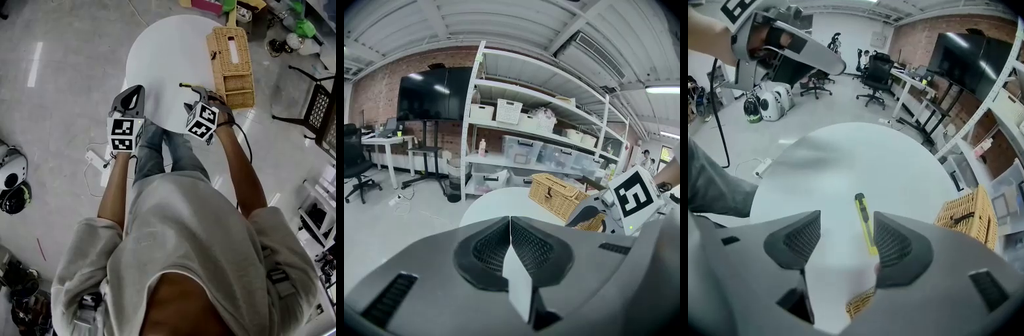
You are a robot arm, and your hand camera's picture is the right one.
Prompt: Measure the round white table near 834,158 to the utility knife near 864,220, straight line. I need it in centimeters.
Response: 13.0 centimeters.

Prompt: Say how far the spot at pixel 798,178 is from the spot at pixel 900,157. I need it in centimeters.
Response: 23.7 centimeters.

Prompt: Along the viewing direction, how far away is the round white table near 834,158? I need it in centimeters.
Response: 20.2 centimeters.

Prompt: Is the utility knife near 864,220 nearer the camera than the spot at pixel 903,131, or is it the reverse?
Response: The utility knife near 864,220.

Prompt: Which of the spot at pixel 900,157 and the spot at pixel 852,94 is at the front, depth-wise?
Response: The spot at pixel 900,157.

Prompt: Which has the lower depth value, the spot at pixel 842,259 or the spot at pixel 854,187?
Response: The spot at pixel 842,259.

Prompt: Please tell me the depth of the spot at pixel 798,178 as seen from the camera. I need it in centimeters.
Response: 16.1 centimeters.

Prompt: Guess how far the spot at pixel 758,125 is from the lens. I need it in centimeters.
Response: 104.6 centimeters.

